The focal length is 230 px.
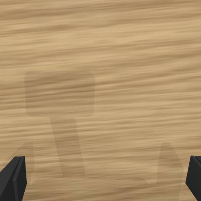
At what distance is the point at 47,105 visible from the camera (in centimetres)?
13.9

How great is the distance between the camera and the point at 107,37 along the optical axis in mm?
130

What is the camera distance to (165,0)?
0.127 metres

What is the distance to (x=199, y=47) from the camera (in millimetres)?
138

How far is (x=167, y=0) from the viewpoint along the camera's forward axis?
0.127m

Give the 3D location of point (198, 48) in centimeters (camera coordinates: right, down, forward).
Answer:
(5.5, -3.0, 13.8)

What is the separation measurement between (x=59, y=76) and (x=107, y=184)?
3.30 inches

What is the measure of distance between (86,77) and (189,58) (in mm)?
60

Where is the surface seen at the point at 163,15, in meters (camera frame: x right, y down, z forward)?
(0.034, -0.046, 0.129)

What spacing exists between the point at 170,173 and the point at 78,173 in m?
0.064

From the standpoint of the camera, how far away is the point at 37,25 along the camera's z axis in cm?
12.3

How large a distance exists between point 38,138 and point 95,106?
1.67 inches

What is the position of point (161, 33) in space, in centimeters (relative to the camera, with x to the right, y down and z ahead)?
(3.3, -3.7, 13.2)

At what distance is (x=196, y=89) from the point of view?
14.6cm

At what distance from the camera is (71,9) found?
12.3 centimetres

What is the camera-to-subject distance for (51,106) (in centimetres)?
14.0
